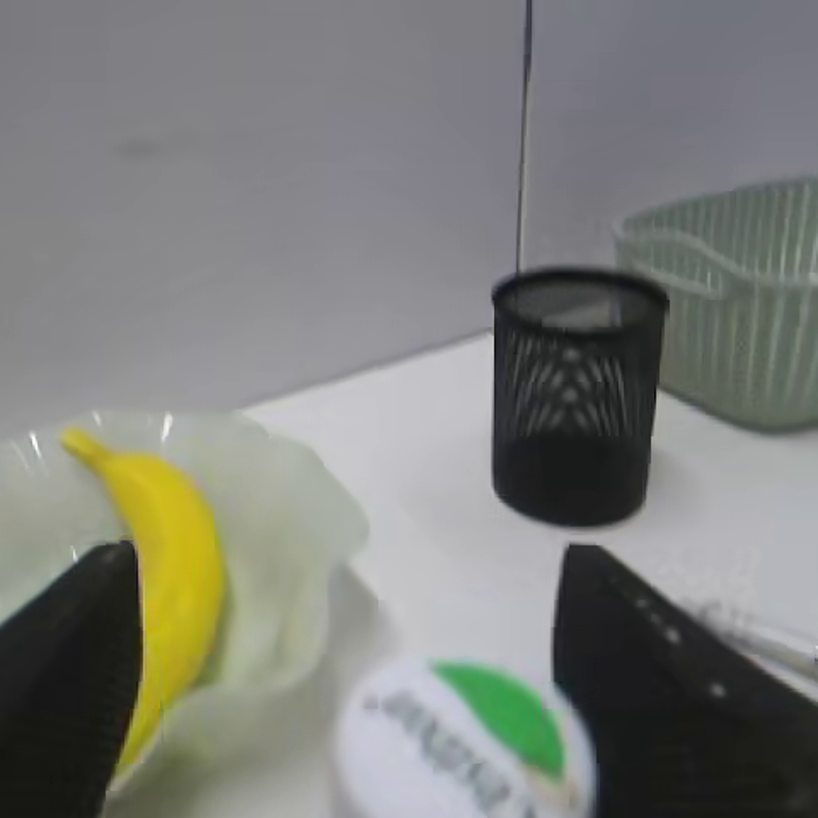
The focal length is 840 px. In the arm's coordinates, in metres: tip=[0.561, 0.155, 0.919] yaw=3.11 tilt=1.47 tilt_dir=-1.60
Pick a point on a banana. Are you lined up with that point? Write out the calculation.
Banana: pixel (166, 515)
Spot straight below the gripper: below the image
Gap right in the image ≈ -0.079 m
Gap up in the image ≈ 0.212 m
Image right, in the arm's axes = (cos(yaw), sin(yaw)) = (cos(3.11), sin(3.11)) = (-1.000, 0.032)
Image up, in the arm's axes = (-sin(yaw), cos(yaw)) = (-0.032, -1.000)
Move = gap right * image right + gap up * image up = -0.079 * (-1.000, 0.032) + 0.212 * (-0.032, -1.000) = (0.072, -0.215) m
New position = tip + move = (0.561, 0.155) + (0.072, -0.215) = (0.633, -0.060) m
Length of the move = sqrt(0.072^2 + (-0.215)^2) = 0.227 m
Lined up (within 0.02 m)? 0.227 >= 0.02, so no
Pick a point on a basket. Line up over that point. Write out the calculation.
Basket: pixel (776, 367)
Spot straight below the gripper: below the image
Gap right in the image ≈ 0.231 m
Gap up in the image ≈ 0.314 m
Image right, in the arm's axes = (cos(yaw), sin(yaw)) = (cos(3.11), sin(3.11)) = (-1.000, 0.032)
Image up, in the arm's axes = (-sin(yaw), cos(yaw)) = (-0.032, -1.000)
Move = gap right * image right + gap up * image up = 0.231 * (-1.000, 0.032) + 0.314 * (-0.032, -1.000) = (-0.241, -0.307) m
New position = tip + move = (0.561, 0.155) + (-0.241, -0.307) = (0.320, -0.152) m
Length of the move = sqrt((-0.241)^2 + (-0.307)^2) = 0.390 m
Lined up before moving (within 0.02 m)? 0.390 >= 0.02, so no
